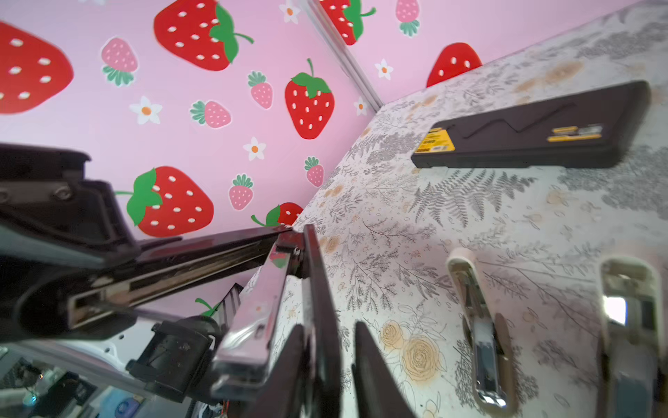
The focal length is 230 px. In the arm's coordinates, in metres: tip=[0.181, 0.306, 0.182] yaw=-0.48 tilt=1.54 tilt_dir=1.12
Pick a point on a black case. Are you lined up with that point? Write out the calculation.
Black case: pixel (590, 122)
Going straight down, the gripper lands at: (327, 336)
Gap right in the picture ≈ 0.227 m
Gap up in the picture ≈ 0.179 m
Picture right, in the arm's axes = (cos(yaw), sin(yaw)) = (cos(-0.48), sin(-0.48)) = (0.887, -0.462)
Picture up, in the arm's axes = (-sin(yaw), cos(yaw)) = (0.462, 0.887)
Move = gap right × picture right + gap up × picture up = 0.227 × (0.887, -0.462) + 0.179 × (0.462, 0.887) = (0.284, 0.054) m
Target = tip + move = (0.181, 0.306) + (0.284, 0.054) = (0.465, 0.360) m
Length of the move = √(0.284² + 0.054²) = 0.289 m
Lined up (within 0.02 m)? 0.289 ≥ 0.02, so no
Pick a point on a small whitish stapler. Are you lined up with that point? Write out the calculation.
Small whitish stapler: pixel (485, 331)
Going straight down, the gripper lands at: (327, 336)
Gap right in the picture ≈ 0.042 m
Gap up in the picture ≈ 0.059 m
Picture right, in the arm's axes = (cos(yaw), sin(yaw)) = (cos(-0.48), sin(-0.48)) = (0.887, -0.462)
Picture up, in the arm's axes = (-sin(yaw), cos(yaw)) = (0.462, 0.887)
Move = gap right × picture right + gap up × picture up = 0.042 × (0.887, -0.462) + 0.059 × (0.462, 0.887) = (0.065, 0.033) m
Target = tip + move = (0.181, 0.306) + (0.065, 0.033) = (0.246, 0.339) m
Length of the move = √(0.065² + 0.033²) = 0.073 m
Lined up (within 0.02 m)? 0.073 ≥ 0.02, so no
